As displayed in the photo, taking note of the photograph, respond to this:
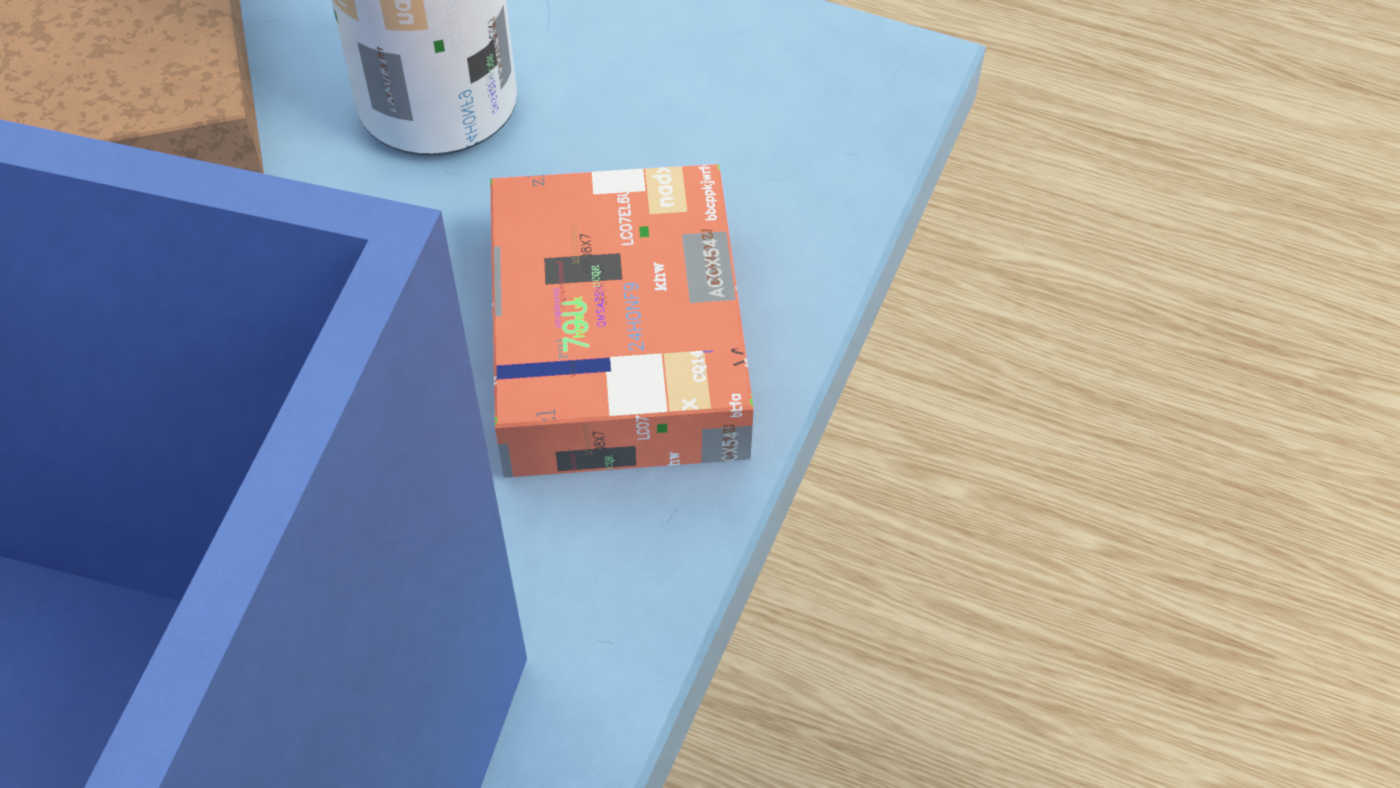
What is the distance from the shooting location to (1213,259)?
147.0 centimetres

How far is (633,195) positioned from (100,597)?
186mm

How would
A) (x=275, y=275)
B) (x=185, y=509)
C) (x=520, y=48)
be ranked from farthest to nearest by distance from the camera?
(x=520, y=48), (x=185, y=509), (x=275, y=275)

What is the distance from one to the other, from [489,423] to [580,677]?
0.277ft

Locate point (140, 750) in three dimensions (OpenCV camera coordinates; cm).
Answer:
(-7.3, 4.6, 19.8)

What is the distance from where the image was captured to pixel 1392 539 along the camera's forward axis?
1.289m

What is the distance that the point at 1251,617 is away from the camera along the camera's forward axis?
49.03 inches

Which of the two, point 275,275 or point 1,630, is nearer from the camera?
point 275,275

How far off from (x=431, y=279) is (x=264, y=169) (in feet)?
0.858

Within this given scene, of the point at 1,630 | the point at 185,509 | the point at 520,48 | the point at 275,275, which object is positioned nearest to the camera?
the point at 275,275

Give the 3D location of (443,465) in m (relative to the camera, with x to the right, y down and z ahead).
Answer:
(-0.048, 0.013, 0.285)

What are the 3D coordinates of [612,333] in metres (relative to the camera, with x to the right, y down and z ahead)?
(-0.024, -0.017, 0.422)

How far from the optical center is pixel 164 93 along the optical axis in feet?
1.552

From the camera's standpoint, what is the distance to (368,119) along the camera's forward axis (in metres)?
0.491

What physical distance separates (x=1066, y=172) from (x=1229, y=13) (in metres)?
0.324

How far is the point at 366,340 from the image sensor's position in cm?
23.8

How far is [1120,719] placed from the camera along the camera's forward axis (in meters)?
1.193

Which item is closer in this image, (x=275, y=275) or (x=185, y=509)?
(x=275, y=275)

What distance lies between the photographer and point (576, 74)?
20.49 inches

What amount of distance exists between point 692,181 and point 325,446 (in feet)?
0.810

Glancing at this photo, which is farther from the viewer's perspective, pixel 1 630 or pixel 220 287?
pixel 1 630

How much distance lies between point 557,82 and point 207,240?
271 millimetres

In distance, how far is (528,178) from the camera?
1.497 feet
